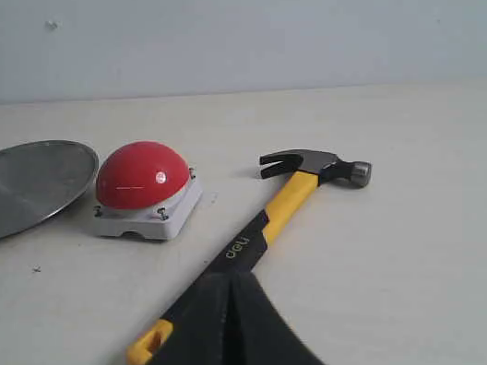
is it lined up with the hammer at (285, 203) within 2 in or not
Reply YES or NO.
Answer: NO
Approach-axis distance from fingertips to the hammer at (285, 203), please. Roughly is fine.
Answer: Looking down the gripper's axis, the fingertips are behind the hammer at (285, 203) by 11 in.
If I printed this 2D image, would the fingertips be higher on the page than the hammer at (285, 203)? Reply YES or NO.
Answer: NO.
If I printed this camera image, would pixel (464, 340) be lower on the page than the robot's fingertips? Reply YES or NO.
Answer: YES.
